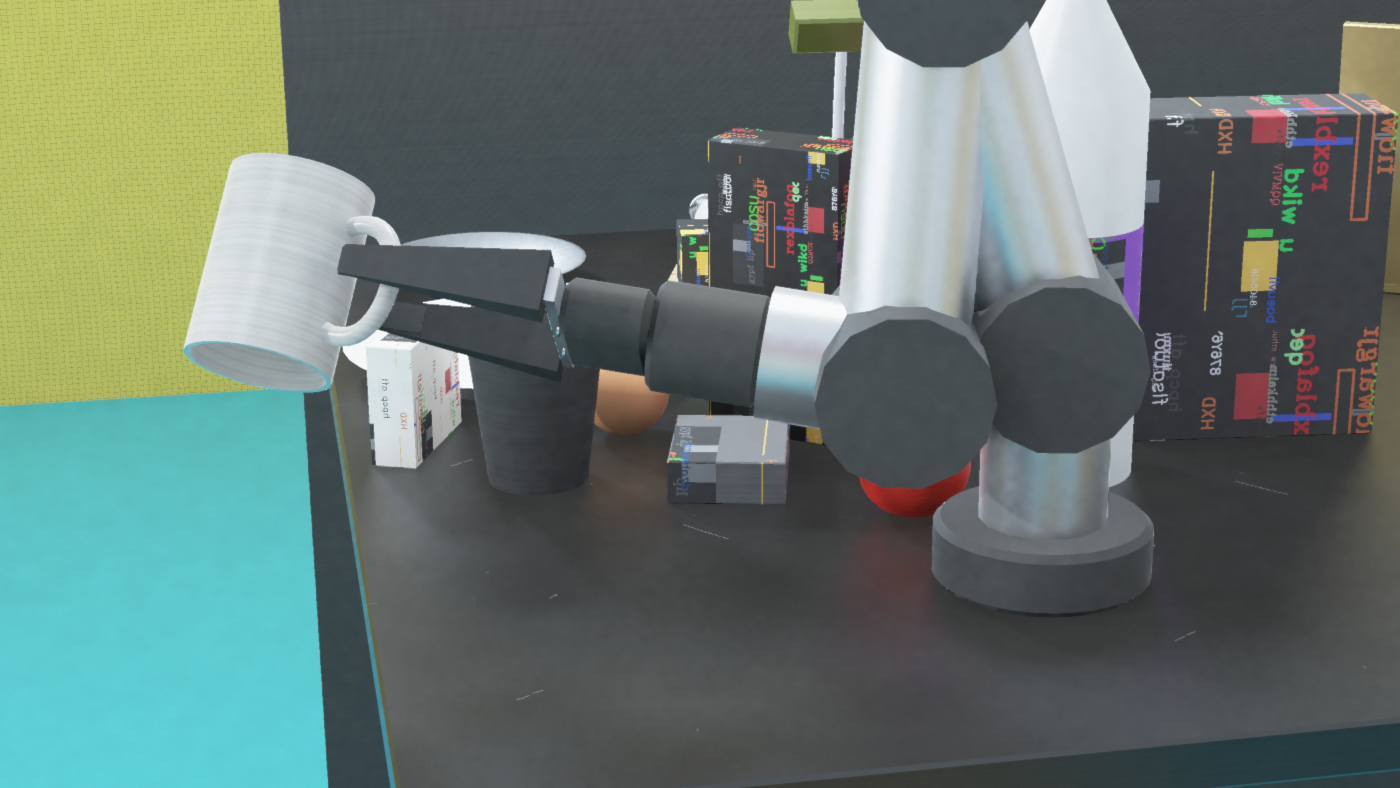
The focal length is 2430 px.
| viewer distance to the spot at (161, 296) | 4.10 m |
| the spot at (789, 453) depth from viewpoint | 1.50 m |
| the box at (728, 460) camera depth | 1.42 m |
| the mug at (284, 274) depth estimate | 1.23 m |
